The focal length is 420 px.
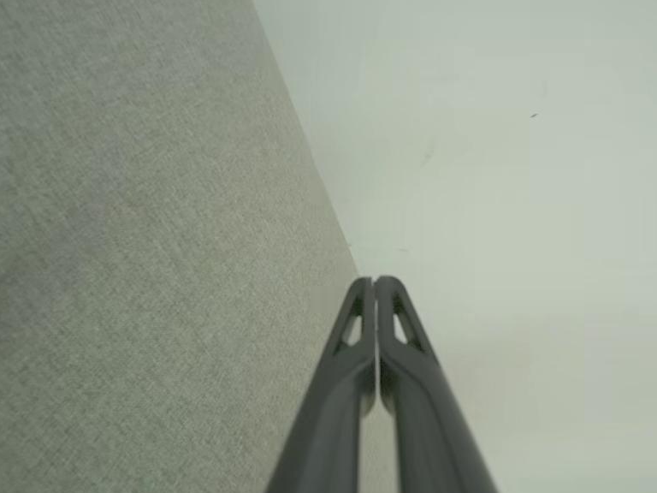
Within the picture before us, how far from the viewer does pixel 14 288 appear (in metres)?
0.135

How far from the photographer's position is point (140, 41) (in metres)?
0.206

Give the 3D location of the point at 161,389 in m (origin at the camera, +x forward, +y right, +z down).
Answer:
(0.177, -0.067, 0.057)

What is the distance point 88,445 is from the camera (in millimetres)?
148

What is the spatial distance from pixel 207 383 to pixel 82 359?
6.3 cm

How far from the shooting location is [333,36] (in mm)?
474

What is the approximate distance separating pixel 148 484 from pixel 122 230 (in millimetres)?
97

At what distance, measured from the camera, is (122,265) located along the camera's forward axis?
6.69 inches

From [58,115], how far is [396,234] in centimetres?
45.7

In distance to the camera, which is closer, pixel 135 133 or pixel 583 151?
pixel 135 133

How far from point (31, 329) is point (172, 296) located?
0.059 metres

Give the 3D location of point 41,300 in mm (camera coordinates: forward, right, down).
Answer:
(142, -91, 17)

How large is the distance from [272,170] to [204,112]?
0.250 ft

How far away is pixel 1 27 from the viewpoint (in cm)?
14.4

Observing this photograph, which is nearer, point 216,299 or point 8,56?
point 8,56

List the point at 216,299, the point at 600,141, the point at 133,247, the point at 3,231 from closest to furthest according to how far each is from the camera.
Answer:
the point at 3,231 < the point at 133,247 < the point at 216,299 < the point at 600,141

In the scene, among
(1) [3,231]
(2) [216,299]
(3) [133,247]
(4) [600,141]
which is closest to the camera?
(1) [3,231]

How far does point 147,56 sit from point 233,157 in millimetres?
72

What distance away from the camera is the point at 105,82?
0.180 metres

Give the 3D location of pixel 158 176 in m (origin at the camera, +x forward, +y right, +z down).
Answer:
(0.197, -0.077, -0.031)

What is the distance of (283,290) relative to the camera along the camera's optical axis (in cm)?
28.6

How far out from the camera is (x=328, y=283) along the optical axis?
1.216 ft

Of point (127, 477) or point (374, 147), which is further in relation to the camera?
point (374, 147)
